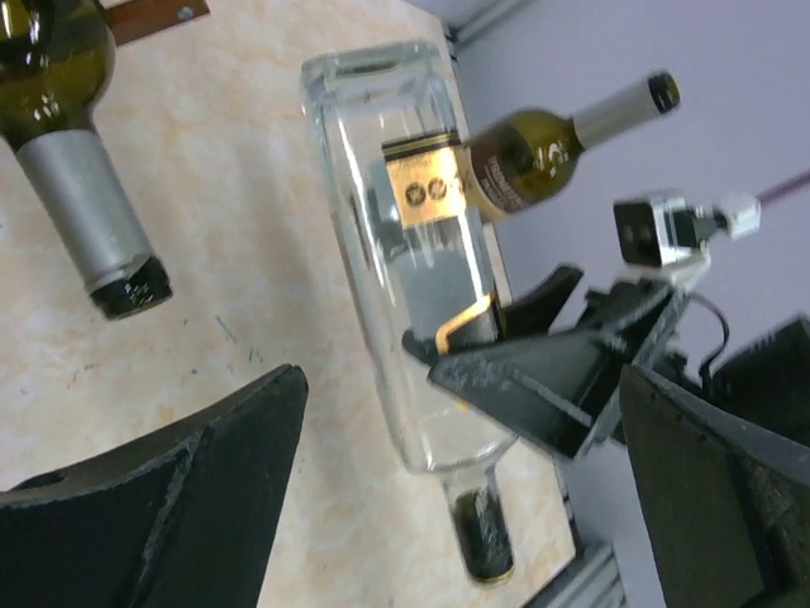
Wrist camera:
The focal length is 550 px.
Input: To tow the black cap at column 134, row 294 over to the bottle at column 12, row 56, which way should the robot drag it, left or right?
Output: left
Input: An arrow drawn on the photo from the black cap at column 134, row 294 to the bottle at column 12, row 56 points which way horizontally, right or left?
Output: left
